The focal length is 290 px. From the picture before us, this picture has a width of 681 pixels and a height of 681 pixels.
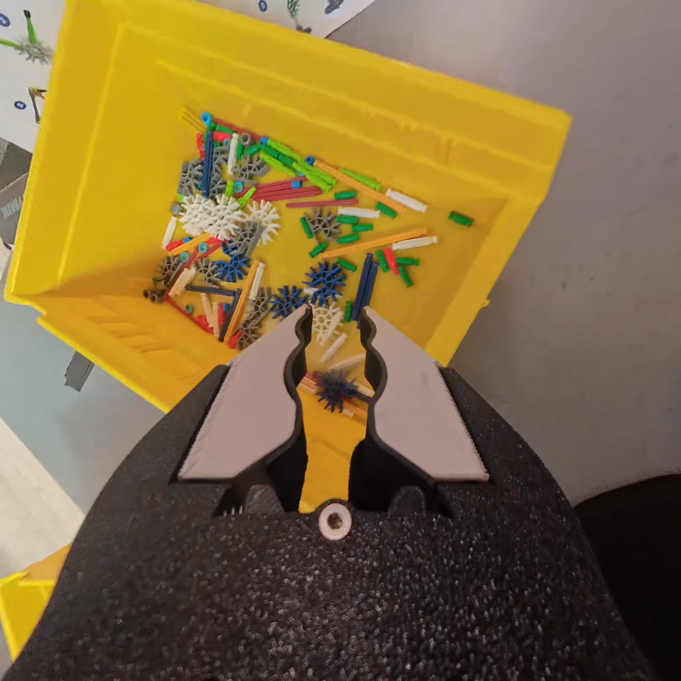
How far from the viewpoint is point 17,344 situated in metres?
0.360

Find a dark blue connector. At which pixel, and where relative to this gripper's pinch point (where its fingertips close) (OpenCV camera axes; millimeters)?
(337,390), offset (-3, 57, 88)

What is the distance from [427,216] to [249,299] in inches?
6.45

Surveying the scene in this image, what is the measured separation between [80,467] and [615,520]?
527 mm

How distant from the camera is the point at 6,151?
0.293 meters

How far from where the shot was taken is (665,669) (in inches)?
7.28

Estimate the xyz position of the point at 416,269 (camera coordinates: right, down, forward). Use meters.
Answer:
(0.060, -0.056, 0.223)

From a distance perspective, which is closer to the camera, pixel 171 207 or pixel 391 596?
pixel 391 596

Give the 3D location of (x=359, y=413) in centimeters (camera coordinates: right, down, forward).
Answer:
(1.6, 6.1, 24.1)

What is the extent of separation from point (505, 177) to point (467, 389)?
13.0 centimetres

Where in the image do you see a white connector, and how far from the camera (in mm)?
(326,322), 241 mm

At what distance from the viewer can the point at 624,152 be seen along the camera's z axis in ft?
0.607

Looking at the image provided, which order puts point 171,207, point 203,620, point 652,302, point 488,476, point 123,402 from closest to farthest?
point 203,620 → point 488,476 → point 652,302 → point 171,207 → point 123,402

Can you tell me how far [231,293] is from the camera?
0.859 ft

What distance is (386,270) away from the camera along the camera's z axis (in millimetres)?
225

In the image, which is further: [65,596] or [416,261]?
[416,261]

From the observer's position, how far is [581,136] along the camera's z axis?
19.1cm

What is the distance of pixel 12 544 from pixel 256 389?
2.564 meters

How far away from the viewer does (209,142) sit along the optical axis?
0.250m
